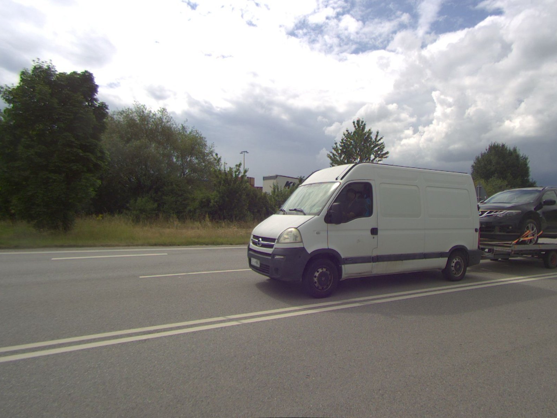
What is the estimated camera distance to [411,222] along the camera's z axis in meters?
6.83

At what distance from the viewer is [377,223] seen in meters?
6.45

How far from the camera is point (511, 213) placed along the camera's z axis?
9.13m

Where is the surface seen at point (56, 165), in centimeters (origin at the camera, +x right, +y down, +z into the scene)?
(-1079, -202, 1729)

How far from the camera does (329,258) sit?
6.14 m

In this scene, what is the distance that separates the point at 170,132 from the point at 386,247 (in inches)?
1170

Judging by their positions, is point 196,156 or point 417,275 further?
point 196,156

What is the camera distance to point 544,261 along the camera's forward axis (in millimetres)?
10140

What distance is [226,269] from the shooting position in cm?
818

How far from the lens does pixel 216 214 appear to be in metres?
28.4

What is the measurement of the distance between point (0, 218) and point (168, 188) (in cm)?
1061

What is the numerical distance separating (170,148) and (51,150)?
47.1ft

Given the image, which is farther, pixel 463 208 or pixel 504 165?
pixel 504 165

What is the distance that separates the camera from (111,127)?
2989cm

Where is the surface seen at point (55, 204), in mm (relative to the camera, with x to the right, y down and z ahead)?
(-10652, -204, 16985)

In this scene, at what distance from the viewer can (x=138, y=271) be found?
780 cm

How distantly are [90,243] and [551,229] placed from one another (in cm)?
1539

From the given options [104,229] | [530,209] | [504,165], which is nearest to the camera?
[530,209]

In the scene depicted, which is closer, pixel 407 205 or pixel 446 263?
pixel 407 205

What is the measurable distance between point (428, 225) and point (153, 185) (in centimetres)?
2467

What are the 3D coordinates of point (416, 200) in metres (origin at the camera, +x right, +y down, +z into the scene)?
(2.87, -0.17, 6.96)

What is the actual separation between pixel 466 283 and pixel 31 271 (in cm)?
905

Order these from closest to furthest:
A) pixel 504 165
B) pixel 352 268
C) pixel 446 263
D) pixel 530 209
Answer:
pixel 352 268, pixel 446 263, pixel 530 209, pixel 504 165
